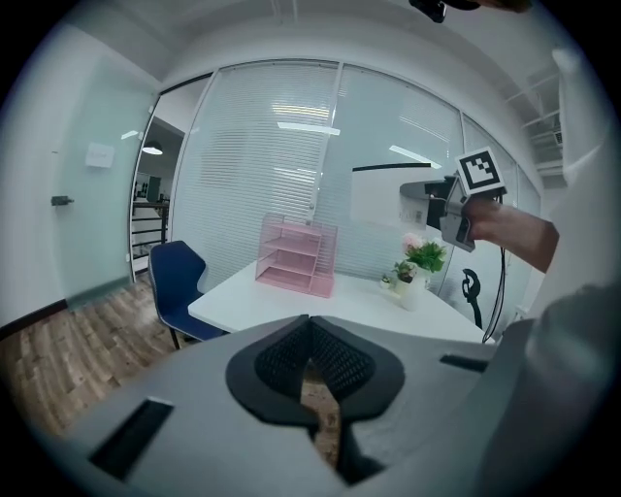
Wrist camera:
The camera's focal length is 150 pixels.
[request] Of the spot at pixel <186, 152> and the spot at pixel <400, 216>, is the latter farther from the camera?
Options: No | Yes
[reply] No
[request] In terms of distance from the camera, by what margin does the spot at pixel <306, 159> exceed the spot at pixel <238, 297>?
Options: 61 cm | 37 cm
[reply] 37 cm
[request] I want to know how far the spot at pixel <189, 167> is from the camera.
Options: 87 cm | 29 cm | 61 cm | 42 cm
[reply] 87 cm
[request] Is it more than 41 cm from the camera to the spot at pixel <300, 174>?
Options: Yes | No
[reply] Yes
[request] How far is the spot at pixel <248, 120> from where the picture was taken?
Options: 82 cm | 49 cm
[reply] 82 cm
